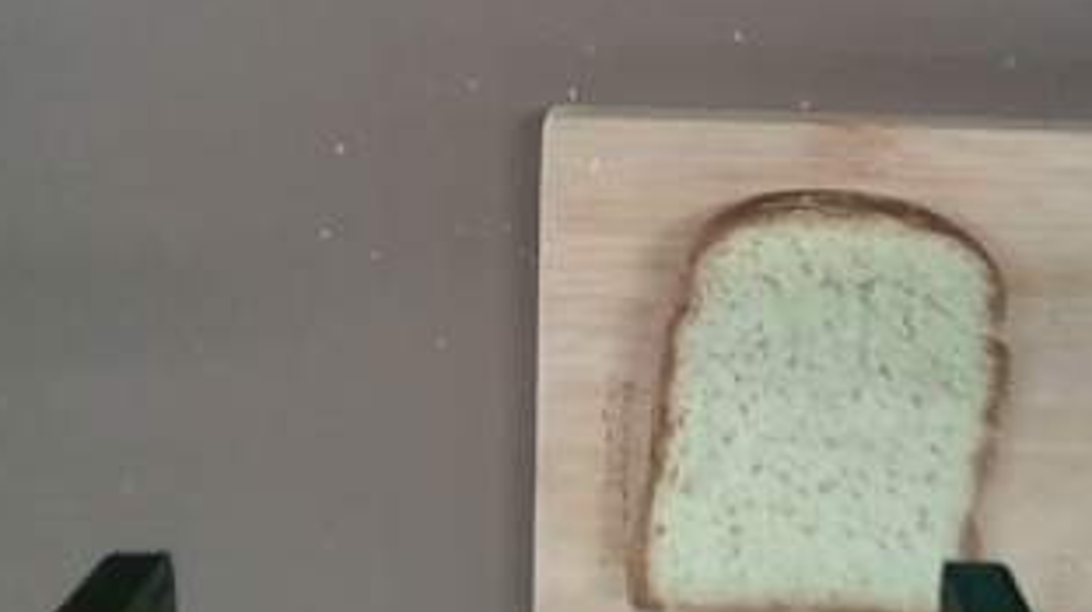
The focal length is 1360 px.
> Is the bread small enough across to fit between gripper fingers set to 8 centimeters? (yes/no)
no
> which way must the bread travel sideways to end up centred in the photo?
left
